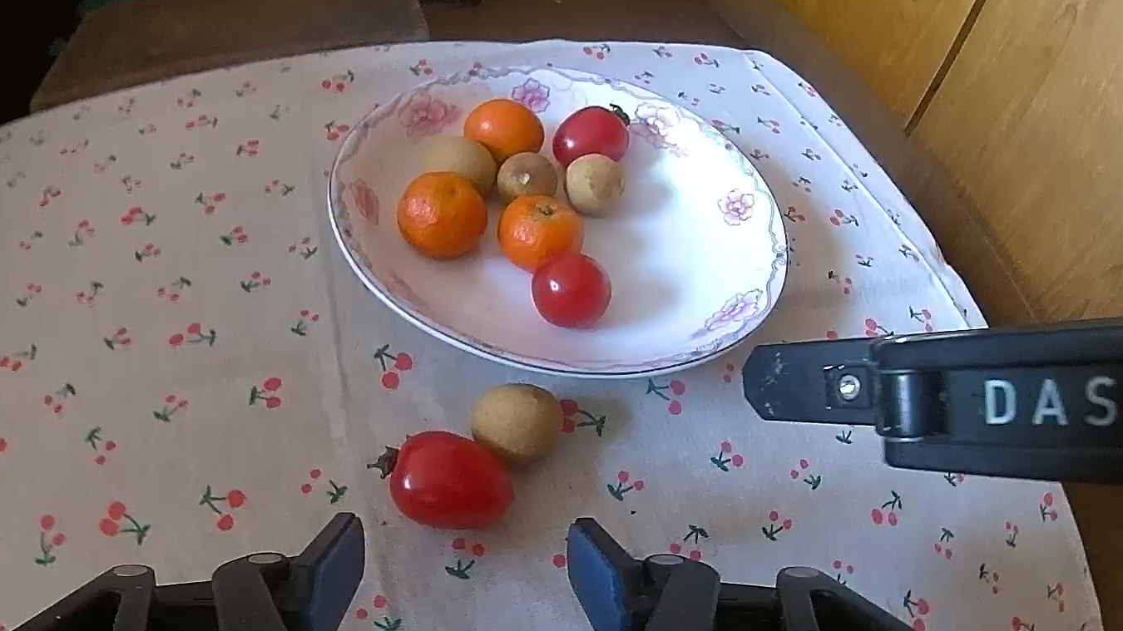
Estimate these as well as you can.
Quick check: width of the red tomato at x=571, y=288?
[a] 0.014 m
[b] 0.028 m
b

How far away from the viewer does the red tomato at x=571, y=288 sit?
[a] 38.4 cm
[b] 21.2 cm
b

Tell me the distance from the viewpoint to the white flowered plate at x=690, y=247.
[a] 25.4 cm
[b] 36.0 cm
a

